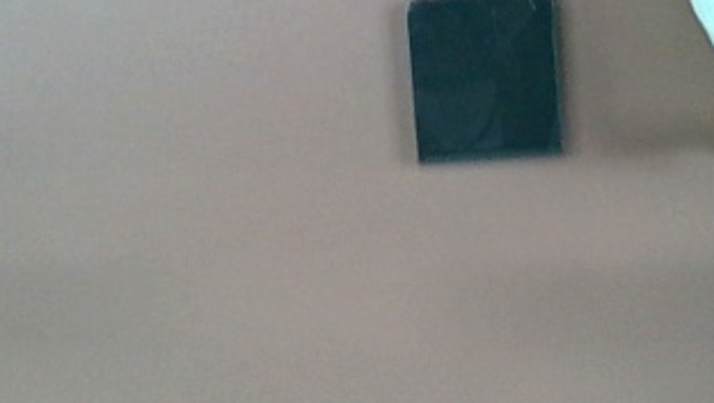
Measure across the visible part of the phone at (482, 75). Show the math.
True size ≈ 7.2 cm
Endpoints: (413, 80), (561, 70)
Size in pixels = √((561 − 413)² + (80 − 70)²) = 148 px
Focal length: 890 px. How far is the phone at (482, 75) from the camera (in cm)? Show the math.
Distance = focal length × true size ÷ size in pixels = 890 × 7.2 ÷ 148 = 43.3 cm
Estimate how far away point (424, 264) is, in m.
0.460
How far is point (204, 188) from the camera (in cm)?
45.7
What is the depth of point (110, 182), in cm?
45.8
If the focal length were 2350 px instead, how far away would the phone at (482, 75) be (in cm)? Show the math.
Distance = focal length × true size ÷ size in pixels = 2350 × 7.2 ÷ 148 = 114.3 cm
